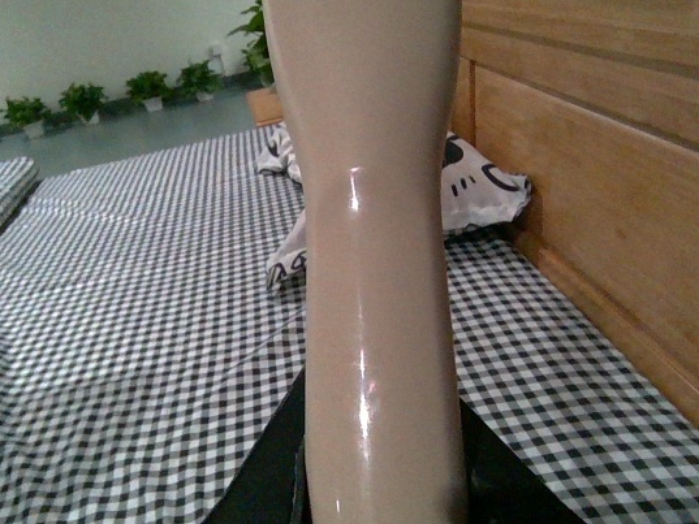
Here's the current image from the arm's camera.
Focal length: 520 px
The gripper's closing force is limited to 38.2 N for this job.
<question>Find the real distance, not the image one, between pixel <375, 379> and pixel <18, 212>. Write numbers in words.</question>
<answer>One hundred thirty-four centimetres</answer>
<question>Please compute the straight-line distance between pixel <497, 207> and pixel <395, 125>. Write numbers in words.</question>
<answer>Sixty-seven centimetres</answer>
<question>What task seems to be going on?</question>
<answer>Holding or moving a long object over a bed</answer>
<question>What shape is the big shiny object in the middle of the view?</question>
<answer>It is long and rounded, like a smooth column that narrows a little in the middle.</answer>
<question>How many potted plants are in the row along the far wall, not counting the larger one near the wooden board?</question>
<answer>There are four potted plants in that row.</answer>
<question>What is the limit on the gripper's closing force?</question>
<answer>38.2 N</answer>
